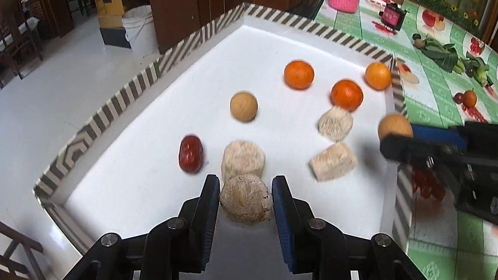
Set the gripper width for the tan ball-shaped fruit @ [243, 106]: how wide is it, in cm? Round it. 2
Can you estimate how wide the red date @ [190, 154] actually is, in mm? 17
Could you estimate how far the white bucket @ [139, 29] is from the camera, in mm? 1478
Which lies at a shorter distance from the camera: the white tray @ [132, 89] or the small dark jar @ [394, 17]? white tray
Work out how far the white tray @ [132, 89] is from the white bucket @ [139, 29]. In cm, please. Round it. 168
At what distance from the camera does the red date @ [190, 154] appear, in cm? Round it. 14
